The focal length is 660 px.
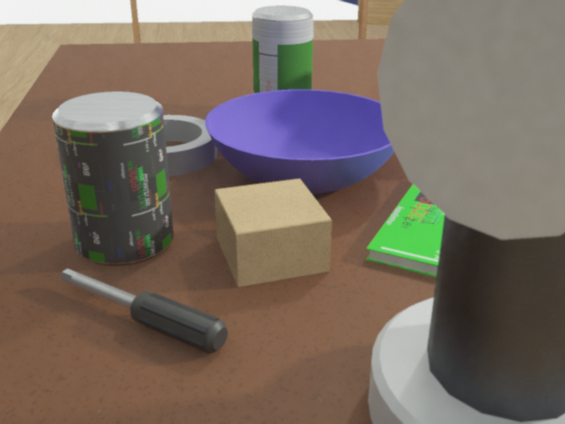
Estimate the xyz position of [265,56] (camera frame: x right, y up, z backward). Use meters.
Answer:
(-0.018, 0.165, -0.706)

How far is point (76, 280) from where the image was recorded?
447 mm

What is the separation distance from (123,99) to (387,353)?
0.867 ft

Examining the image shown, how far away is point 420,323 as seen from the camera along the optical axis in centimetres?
36.9

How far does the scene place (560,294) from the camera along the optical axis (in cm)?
27.0

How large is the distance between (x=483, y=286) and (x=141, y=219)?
0.27 metres

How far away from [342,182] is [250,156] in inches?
3.24

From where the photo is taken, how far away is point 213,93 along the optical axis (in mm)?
847

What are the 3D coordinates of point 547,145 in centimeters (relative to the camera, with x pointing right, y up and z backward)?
(9.0, 2.3, -22.2)

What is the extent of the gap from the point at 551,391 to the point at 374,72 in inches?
27.54

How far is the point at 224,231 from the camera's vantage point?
1.596 ft

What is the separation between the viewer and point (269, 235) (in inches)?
17.74

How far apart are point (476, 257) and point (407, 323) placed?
3.91 inches

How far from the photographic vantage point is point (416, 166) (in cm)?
26.6

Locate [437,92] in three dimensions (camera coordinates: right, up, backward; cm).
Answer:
(5.8, 4.5, -24.7)

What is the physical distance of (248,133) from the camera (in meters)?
0.66

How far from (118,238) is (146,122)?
0.282ft

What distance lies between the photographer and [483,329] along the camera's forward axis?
0.29 meters
